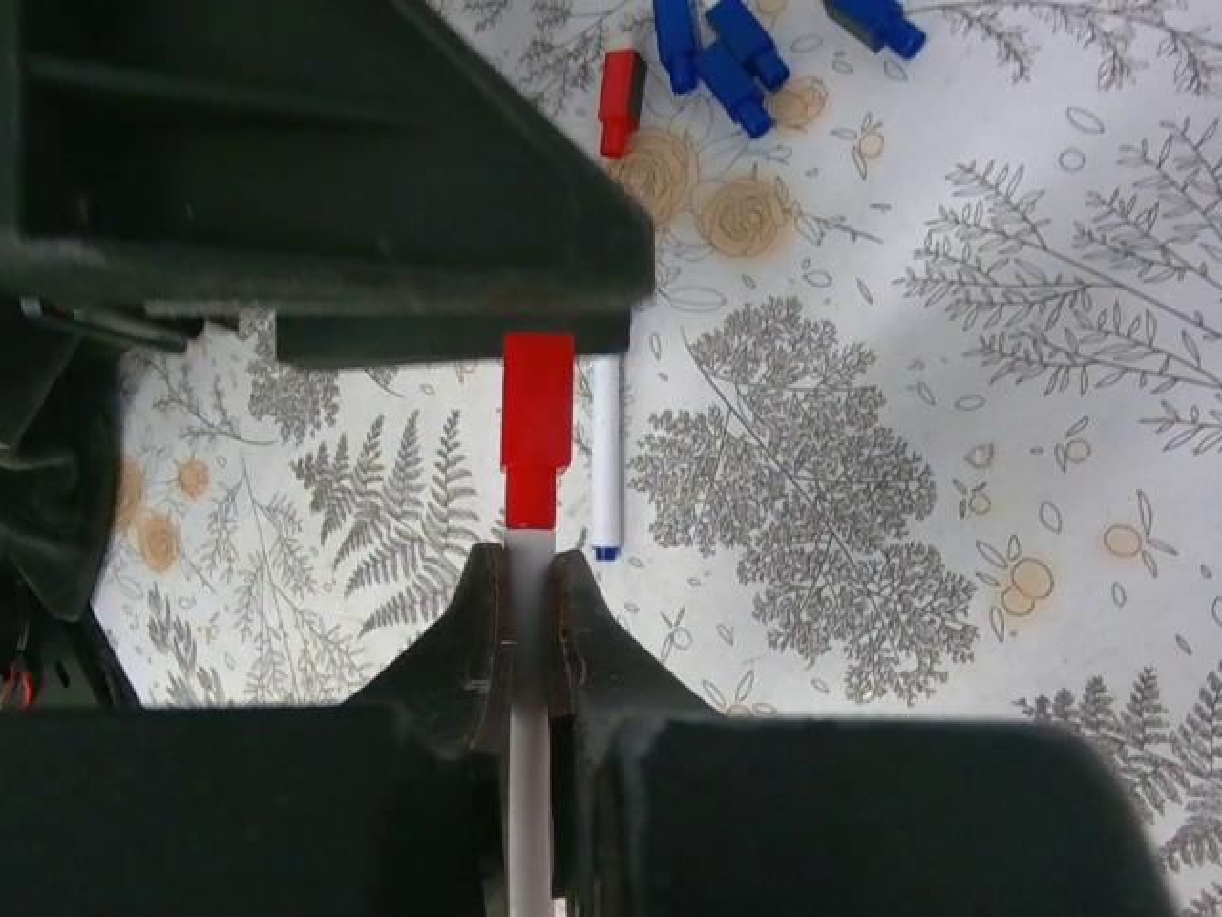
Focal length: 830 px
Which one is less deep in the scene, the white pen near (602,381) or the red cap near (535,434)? the red cap
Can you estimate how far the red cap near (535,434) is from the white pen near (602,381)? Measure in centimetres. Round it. 15 cm
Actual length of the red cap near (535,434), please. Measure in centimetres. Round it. 3 cm
